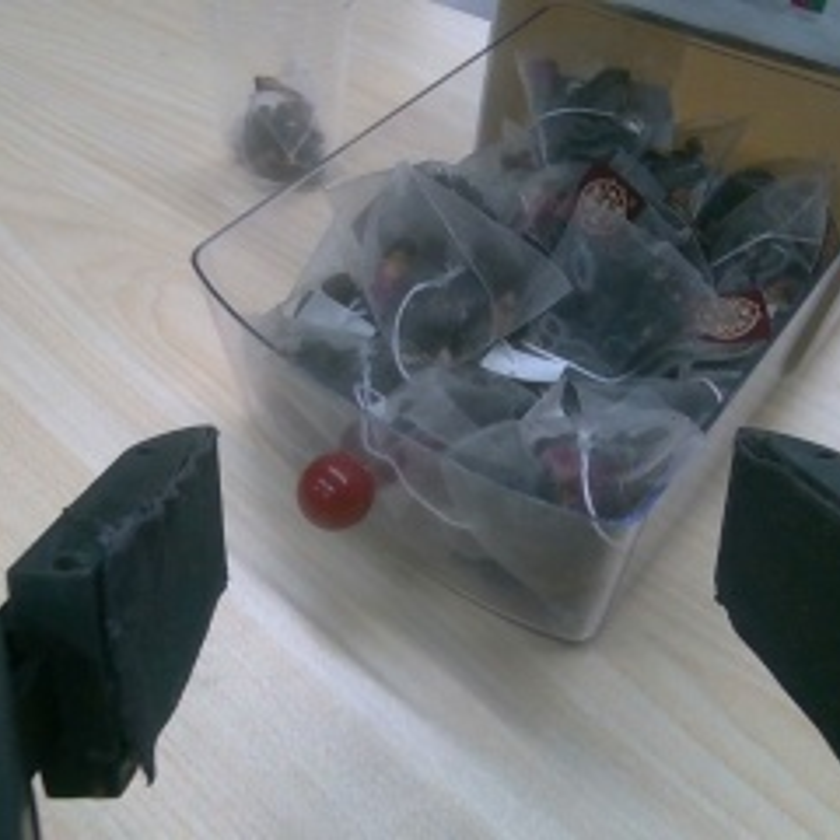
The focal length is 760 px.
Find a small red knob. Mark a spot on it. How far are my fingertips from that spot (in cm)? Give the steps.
Where the fingertips would meet: pixel (461, 464), depth ≈ 11.2 cm
Small red knob: pixel (337, 491), depth ≈ 16.8 cm
Ahead = object depth − fingertip depth = 16.8 − 11.2 = 5.6 cm
Right of the fingertips ≈ -2.3 cm
Down from the fingertips ≈ 0.9 cm
Total distance = √(ahead² + right² + down²) = √(5.6² + (-2.3)² + 0.9²) = 6.1 cm
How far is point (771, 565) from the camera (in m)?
0.087
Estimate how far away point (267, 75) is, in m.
0.291
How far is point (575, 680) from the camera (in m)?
0.178
